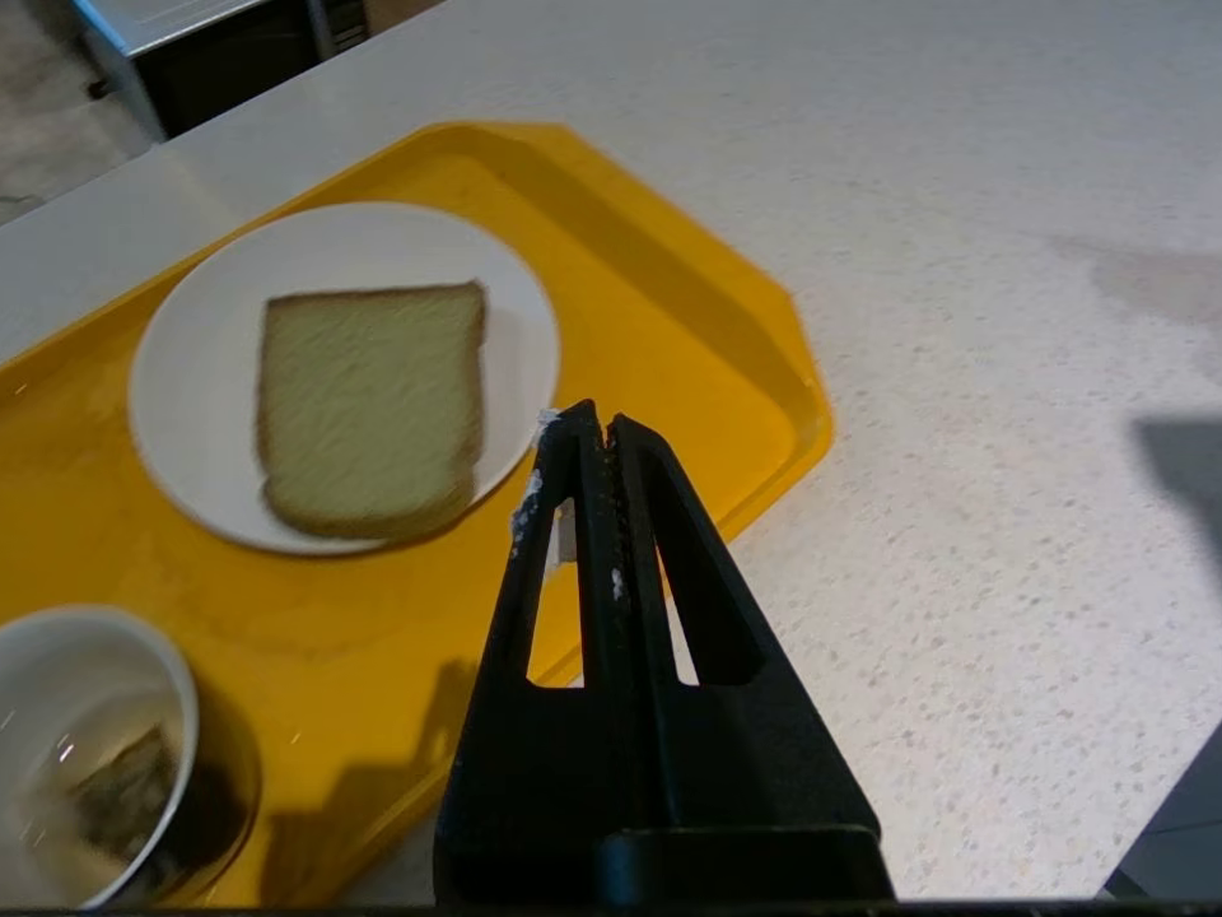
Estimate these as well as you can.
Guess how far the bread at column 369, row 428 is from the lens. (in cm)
37.0
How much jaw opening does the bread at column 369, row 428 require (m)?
0.102
